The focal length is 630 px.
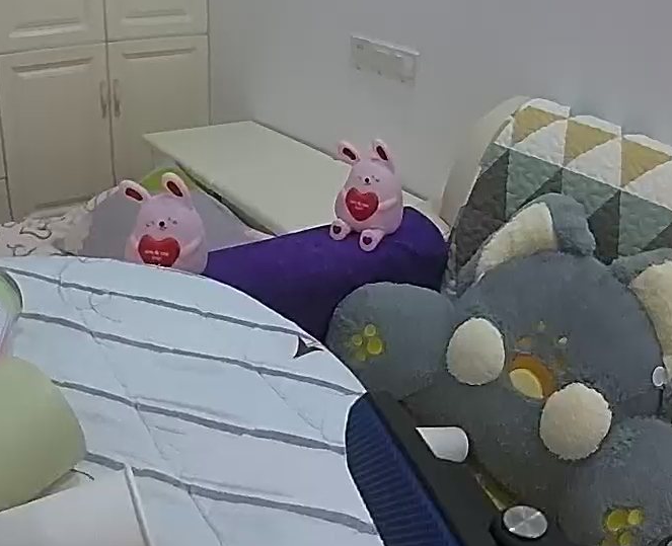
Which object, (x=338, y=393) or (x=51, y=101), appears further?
(x=51, y=101)

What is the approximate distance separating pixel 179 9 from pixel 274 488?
2035 millimetres

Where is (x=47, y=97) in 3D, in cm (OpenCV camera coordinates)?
(-93.8, -58.8, 185.9)

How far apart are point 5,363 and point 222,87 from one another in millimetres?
1963

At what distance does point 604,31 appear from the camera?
98.9cm

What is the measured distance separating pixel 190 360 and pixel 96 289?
0.446 feet

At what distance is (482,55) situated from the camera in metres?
1.230

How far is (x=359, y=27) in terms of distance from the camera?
150.4 centimetres

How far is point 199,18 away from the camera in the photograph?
81.99 inches

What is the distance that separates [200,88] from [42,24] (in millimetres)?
638

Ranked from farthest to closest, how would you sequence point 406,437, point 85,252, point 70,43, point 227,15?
point 227,15, point 70,43, point 85,252, point 406,437

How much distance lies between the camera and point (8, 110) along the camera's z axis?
1794 millimetres

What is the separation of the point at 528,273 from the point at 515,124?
0.322 m

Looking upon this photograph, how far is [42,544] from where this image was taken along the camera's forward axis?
23.3 cm

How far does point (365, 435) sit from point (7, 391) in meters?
0.258

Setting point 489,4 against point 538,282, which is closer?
point 538,282

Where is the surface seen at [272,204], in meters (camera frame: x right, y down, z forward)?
(-0.142, -0.154, 1.401)

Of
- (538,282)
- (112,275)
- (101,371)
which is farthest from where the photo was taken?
(538,282)

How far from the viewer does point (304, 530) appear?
1.081 ft

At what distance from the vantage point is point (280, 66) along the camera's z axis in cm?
182.5

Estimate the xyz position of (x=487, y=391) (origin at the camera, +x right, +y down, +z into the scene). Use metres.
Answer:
(0.206, 0.154, 0.809)

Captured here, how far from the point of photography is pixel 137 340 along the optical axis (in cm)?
47.0

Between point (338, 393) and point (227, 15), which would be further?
point (227, 15)
